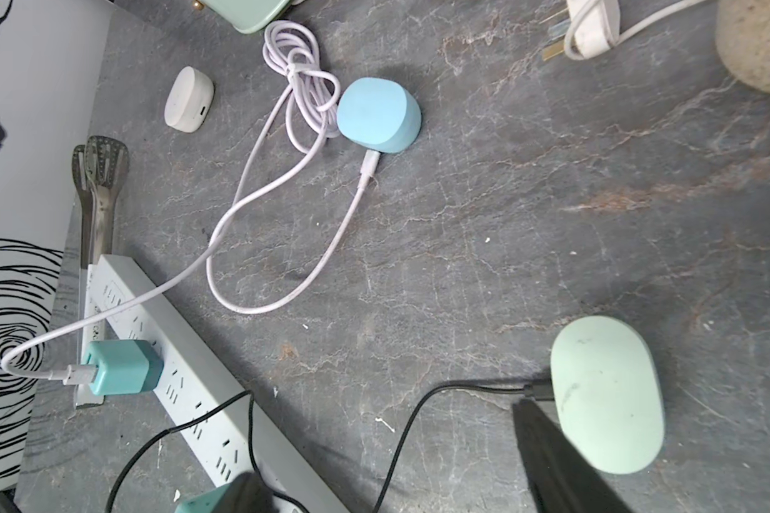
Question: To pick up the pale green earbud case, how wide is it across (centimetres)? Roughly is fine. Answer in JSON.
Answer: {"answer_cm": 4}

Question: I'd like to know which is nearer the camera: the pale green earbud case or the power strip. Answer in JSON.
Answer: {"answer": "pale green earbud case"}

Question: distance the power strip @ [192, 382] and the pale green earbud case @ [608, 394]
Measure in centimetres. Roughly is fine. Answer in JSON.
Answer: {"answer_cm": 29}

